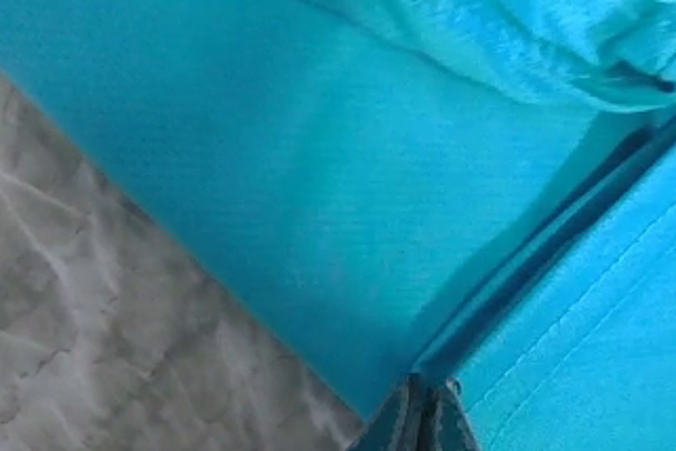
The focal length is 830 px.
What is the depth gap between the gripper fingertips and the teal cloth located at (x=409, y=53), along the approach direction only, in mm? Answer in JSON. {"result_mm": 51}
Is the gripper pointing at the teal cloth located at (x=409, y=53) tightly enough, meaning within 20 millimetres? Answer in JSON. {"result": false}
